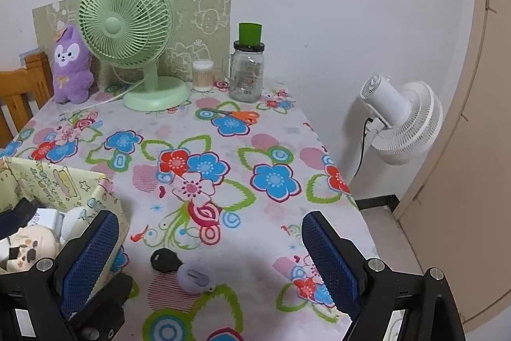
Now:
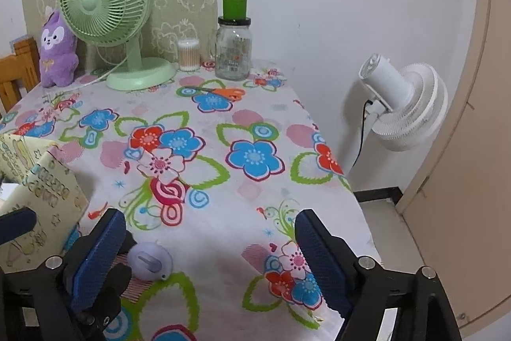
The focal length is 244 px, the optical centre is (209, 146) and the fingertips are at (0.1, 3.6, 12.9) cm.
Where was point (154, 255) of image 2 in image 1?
[201, 271]
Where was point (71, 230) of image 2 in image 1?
[116, 253]
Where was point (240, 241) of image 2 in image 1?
[270, 255]
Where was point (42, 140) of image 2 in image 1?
[83, 170]
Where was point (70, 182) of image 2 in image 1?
[117, 210]
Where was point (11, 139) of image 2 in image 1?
[51, 169]
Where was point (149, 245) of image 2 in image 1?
[194, 263]
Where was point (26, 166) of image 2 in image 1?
[67, 194]
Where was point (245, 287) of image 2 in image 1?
[278, 293]
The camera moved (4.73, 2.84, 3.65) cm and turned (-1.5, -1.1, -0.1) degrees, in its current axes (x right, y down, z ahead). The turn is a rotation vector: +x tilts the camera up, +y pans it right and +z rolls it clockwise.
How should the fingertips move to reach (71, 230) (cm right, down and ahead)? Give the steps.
Same point in image 1: (116, 253)
Lens distortion: too large to triangulate
Depth by eye ≈ 22.7 cm
Right of the camera ≈ -15.4 cm
Down from the camera ≈ 9.3 cm
From the fingertips = (right, down, depth) - fingertips = (-15.4, 9.3, 22.7) - (0.1, 3.6, 12.9) = (-15.5, 5.7, 9.8) cm
Would the fingertips close on that exact spot? no
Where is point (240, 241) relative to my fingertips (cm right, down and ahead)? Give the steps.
Same point in image 1: (270, 255)
Lens distortion: too large to triangulate
Depth by eye ≈ 23.2 cm
Right of the camera ≈ 3.2 cm
Down from the camera ≈ 9.6 cm
From the fingertips = (right, down, depth) - fingertips = (3.2, 9.6, 23.2) - (0.1, 3.6, 12.9) = (3.1, 6.0, 10.3) cm
Would the fingertips close on that exact spot? no
